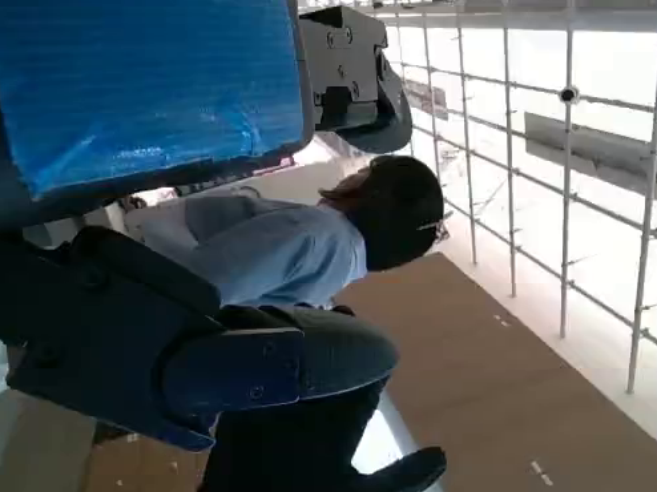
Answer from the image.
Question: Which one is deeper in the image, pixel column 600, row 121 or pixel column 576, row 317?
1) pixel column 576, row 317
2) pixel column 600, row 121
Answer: 1) pixel column 576, row 317

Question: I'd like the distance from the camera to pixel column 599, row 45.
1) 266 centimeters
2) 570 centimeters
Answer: 1) 266 centimeters

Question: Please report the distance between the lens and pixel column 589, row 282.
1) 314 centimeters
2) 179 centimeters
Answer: 1) 314 centimeters

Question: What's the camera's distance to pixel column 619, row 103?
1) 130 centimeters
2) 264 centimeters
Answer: 2) 264 centimeters

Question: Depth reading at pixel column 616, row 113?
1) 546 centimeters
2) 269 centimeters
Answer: 2) 269 centimeters

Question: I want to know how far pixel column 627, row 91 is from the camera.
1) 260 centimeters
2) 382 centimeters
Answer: 1) 260 centimeters

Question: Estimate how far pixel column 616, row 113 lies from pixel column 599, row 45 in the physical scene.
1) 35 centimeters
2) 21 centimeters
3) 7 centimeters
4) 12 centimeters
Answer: 1) 35 centimeters

